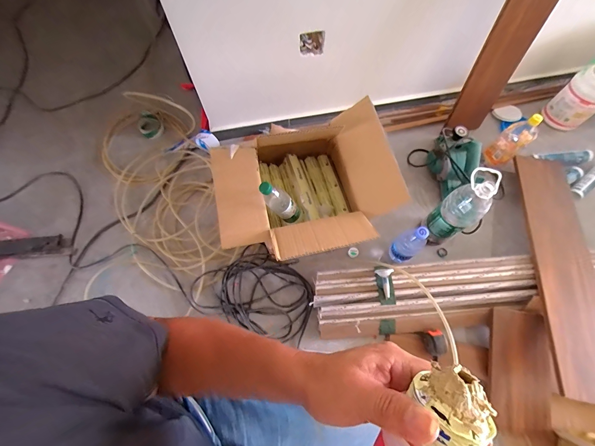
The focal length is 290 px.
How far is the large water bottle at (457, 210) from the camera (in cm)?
81.8
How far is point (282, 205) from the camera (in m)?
0.779
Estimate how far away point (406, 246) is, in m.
0.824
